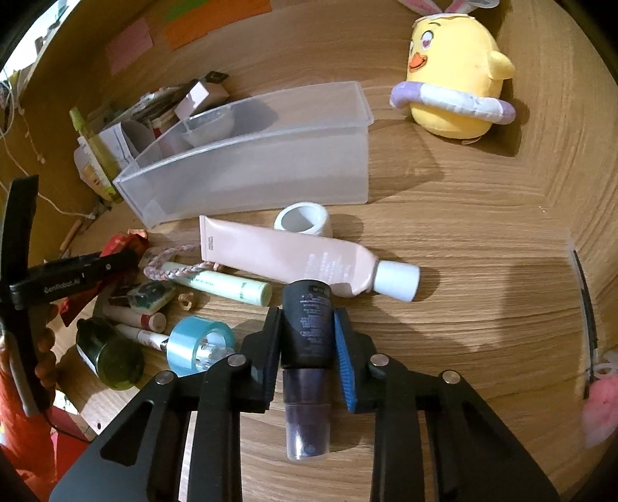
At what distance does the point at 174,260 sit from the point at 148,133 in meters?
0.273

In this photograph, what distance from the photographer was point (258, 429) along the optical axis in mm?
101

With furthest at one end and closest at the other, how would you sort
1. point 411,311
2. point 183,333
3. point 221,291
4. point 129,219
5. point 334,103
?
point 129,219 → point 334,103 → point 221,291 → point 411,311 → point 183,333

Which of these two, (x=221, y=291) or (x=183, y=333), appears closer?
(x=183, y=333)

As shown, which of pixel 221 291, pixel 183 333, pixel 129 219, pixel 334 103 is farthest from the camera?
pixel 129 219

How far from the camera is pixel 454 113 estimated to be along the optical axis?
17.5 cm

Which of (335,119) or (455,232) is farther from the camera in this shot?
(335,119)

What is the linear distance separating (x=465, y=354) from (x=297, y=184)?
0.168 metres

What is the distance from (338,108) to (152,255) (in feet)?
0.894

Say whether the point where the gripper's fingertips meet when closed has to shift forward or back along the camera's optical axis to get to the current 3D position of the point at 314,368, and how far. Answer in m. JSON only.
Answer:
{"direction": "back", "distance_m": 0.034}

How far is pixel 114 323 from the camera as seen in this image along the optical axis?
15.6 centimetres

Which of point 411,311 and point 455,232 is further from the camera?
point 455,232

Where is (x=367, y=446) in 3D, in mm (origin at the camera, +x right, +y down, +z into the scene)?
(31, 92, 85)

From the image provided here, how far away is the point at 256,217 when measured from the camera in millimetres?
210

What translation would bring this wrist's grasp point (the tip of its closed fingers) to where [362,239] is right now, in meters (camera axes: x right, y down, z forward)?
(0.040, -0.049, 0.040)

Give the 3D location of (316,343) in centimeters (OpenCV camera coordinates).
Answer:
(0.5, 3.8, 9.9)

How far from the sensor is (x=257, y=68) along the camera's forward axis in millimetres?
307

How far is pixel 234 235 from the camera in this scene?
14.7 cm

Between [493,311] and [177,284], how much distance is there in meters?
0.229

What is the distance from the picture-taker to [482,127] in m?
0.184

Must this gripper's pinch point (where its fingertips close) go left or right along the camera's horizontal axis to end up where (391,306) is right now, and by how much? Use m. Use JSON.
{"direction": "right", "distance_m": 0.050}

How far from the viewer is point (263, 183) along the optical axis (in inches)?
7.39

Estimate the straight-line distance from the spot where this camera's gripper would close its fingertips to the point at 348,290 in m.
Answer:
0.029

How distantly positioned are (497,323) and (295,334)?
0.397ft

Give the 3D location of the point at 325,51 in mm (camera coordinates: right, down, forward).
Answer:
(33, -322, 271)

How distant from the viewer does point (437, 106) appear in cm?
17.8

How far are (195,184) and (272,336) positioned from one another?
0.166m
